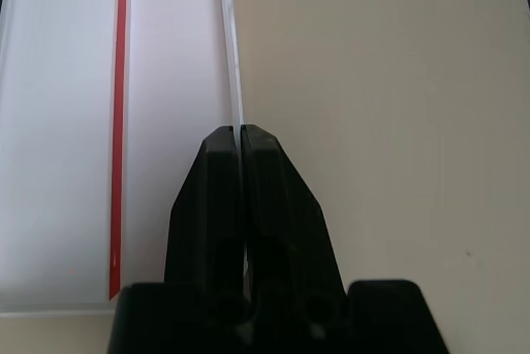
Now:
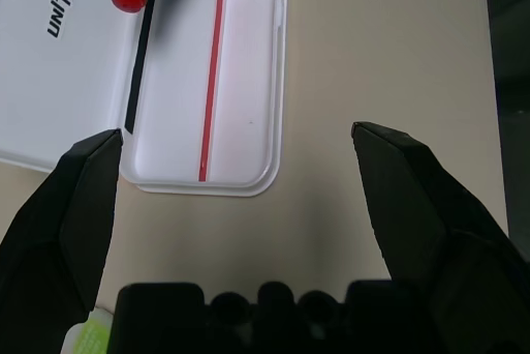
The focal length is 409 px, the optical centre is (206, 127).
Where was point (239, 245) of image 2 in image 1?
out of view
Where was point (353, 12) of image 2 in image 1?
out of view
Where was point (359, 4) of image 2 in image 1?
out of view
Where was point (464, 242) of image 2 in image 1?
on the gripper
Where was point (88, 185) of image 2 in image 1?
on the gripper
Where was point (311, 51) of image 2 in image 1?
[274, 49]
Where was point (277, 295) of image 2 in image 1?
on the gripper
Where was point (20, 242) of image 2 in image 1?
on the gripper
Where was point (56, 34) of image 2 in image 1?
out of view
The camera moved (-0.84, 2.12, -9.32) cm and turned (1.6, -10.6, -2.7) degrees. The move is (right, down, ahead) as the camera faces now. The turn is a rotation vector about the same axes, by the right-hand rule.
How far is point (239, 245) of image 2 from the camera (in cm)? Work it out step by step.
Same point in image 1: out of view, so can't triangulate
Depth: about 19.8 cm
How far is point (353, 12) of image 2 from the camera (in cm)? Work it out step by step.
Same point in image 1: out of view, so can't triangulate
Depth: about 22.9 cm
